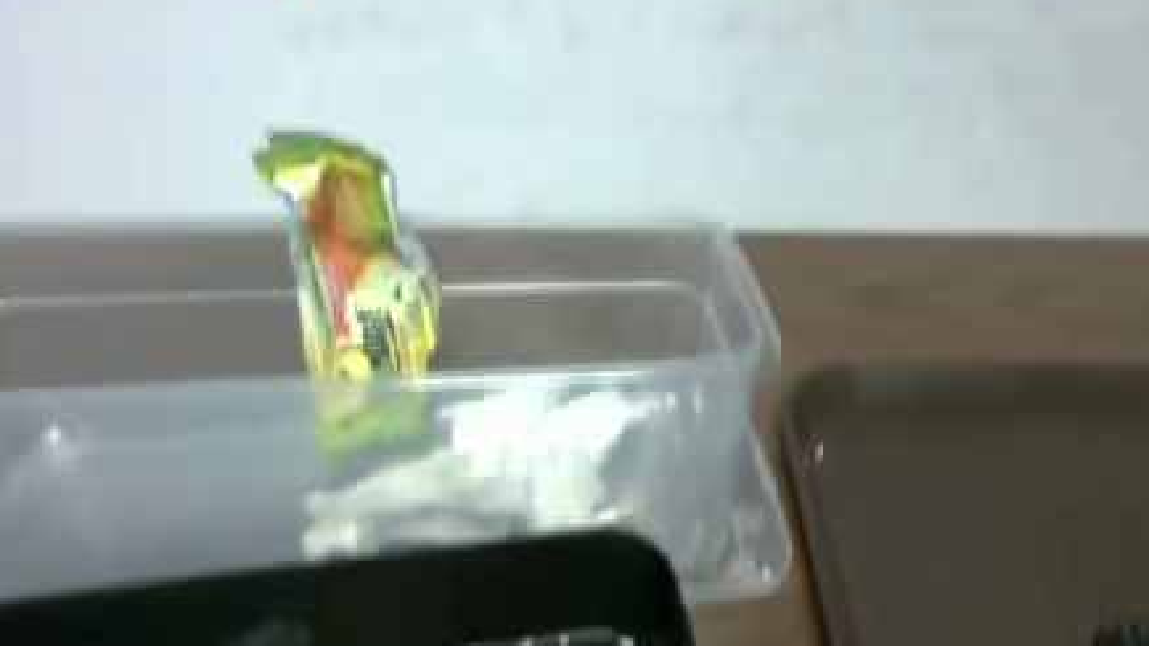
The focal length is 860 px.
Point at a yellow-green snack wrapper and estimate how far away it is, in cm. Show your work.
Pixel: (364, 268)
Edges: (300, 294), (426, 264)
Apparent size = √((426 − 300)² + (294 − 264)²) = 130 px
Actual size ≈ 5.1 cm
Depth = focal length × actual size ÷ apparent size = 860 × 5.1 ÷ 130 = 33.7 cm
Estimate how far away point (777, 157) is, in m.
0.59
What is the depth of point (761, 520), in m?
0.36
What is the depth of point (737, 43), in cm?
55.4
